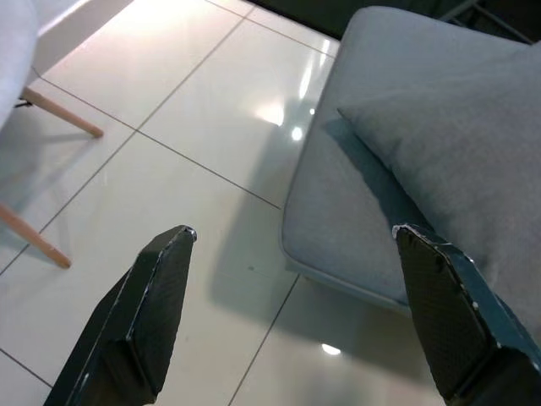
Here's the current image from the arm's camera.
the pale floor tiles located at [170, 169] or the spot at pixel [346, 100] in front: spot at pixel [346, 100]
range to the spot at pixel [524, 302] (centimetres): 40.5
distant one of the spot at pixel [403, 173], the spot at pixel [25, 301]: spot at pixel [25, 301]
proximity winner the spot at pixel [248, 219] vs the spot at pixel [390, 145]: spot at pixel [390, 145]
